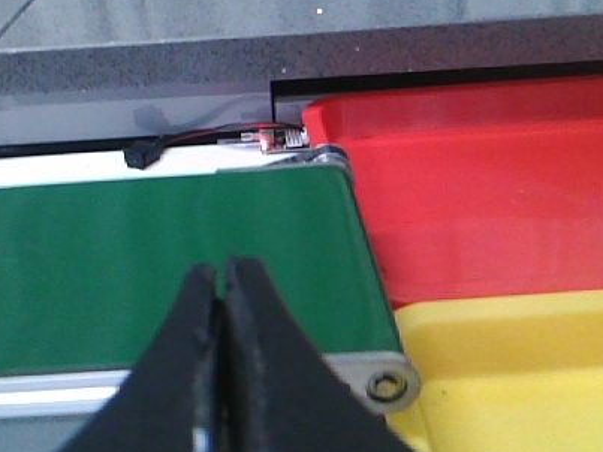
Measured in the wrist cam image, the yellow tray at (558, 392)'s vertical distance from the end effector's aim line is 17 centimeters down.
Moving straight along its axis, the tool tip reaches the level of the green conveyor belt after 20 centimeters.
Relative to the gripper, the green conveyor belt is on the left.
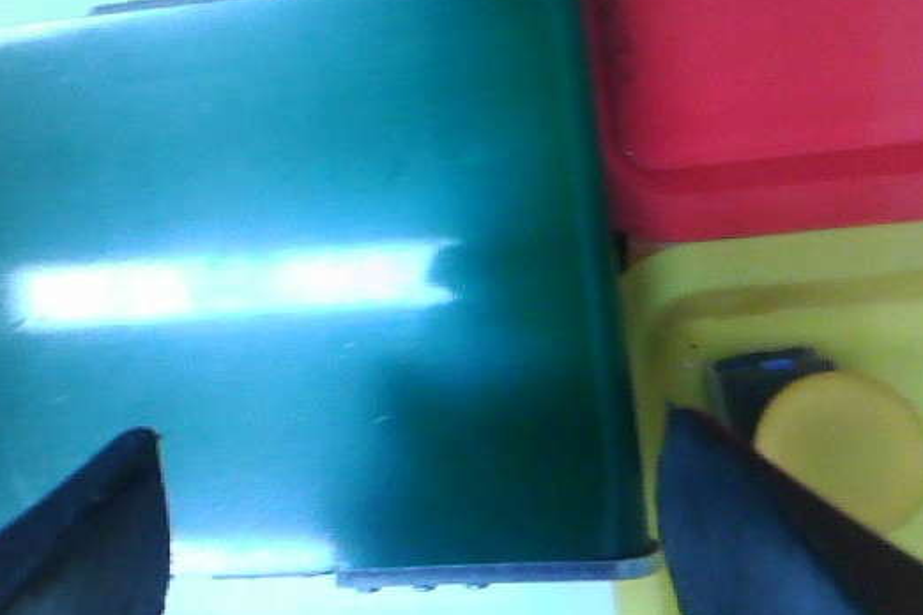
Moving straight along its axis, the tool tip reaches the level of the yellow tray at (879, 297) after 13 centimeters.
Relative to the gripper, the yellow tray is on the right.
